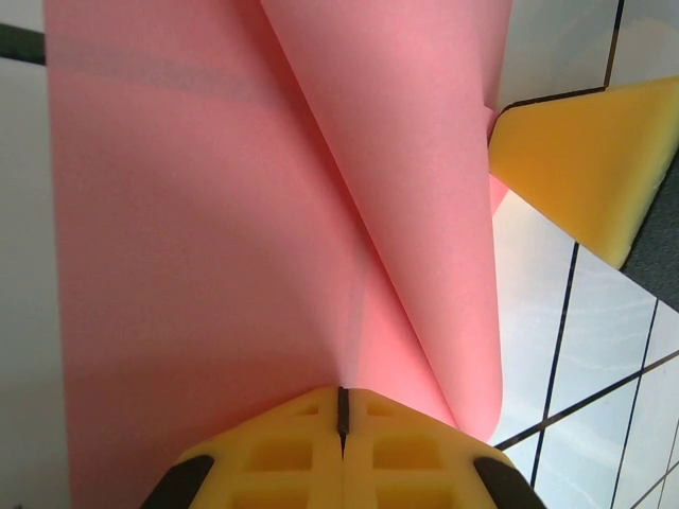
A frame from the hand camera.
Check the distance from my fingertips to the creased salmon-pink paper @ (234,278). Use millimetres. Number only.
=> 41
